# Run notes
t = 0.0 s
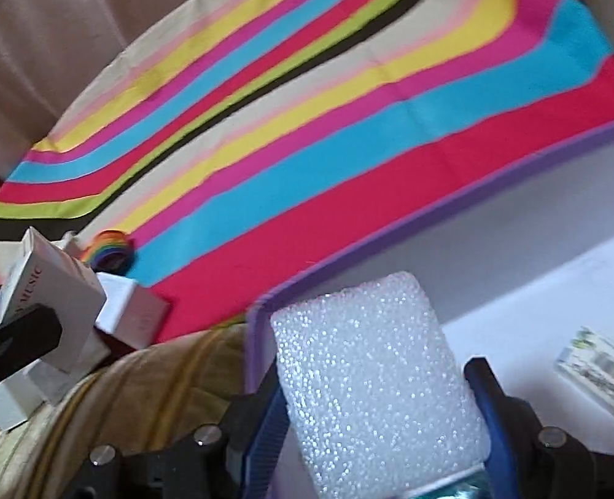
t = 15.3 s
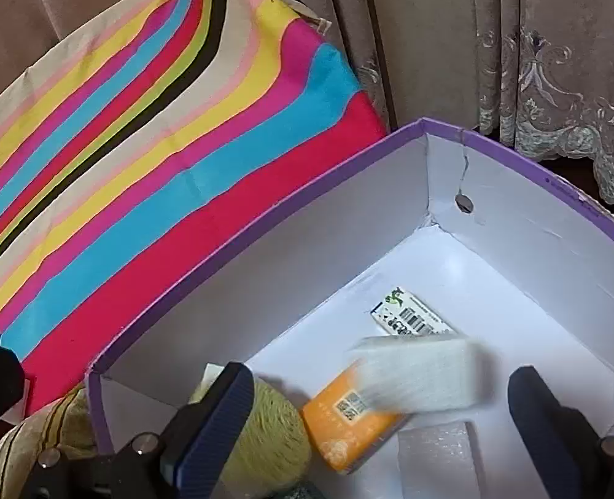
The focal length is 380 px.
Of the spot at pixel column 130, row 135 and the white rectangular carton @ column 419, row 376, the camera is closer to the white rectangular carton @ column 419, row 376.
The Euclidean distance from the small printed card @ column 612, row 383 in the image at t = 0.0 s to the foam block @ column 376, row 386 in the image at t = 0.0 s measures 7 inches.
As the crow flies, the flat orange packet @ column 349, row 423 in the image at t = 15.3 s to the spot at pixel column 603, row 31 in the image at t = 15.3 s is 33 inches.
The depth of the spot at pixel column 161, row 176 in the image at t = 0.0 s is 18 inches.
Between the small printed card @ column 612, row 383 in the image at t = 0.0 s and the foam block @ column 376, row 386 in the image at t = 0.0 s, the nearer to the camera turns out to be the foam block.
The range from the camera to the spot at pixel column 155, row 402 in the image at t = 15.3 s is 11 inches.
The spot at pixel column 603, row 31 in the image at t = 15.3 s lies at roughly 19 inches from the camera.
